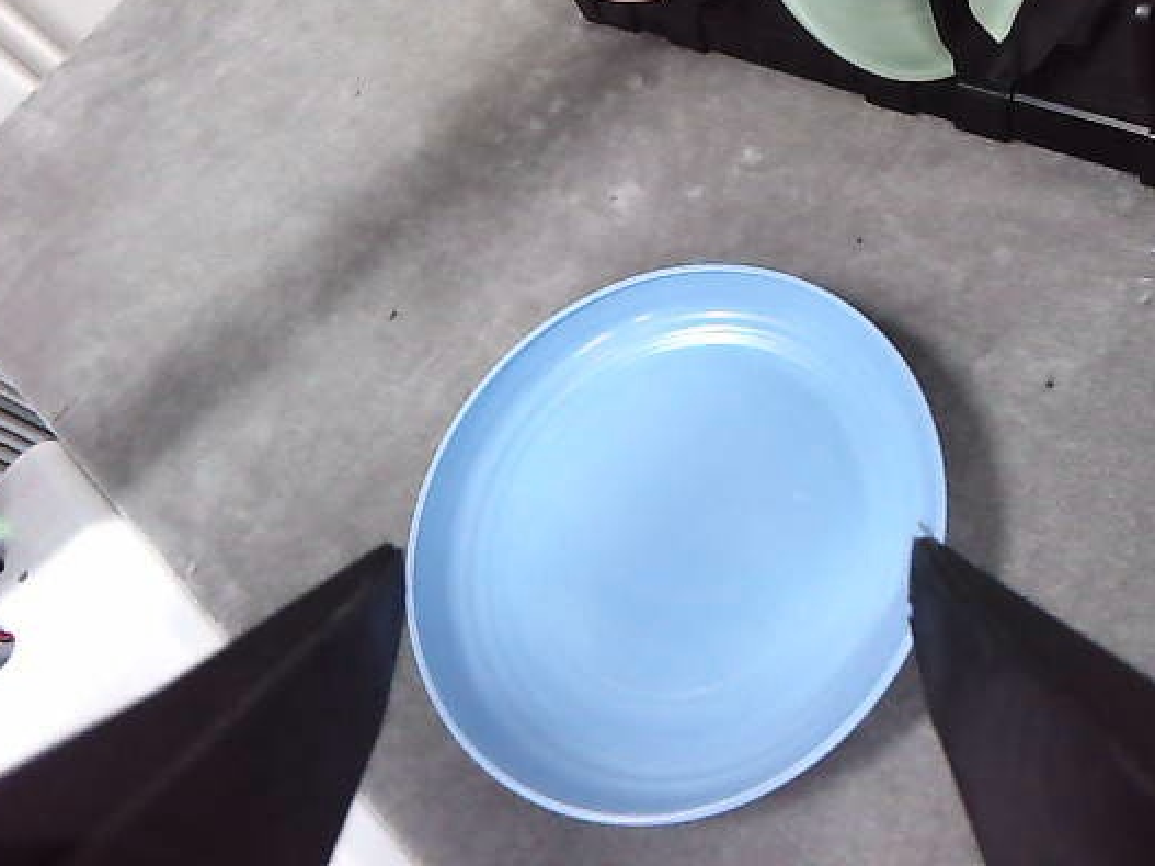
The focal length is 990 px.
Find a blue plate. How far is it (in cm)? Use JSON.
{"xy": [676, 503], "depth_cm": 36.1}
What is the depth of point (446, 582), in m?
0.37
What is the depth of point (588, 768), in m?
0.32
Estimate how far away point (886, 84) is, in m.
0.41
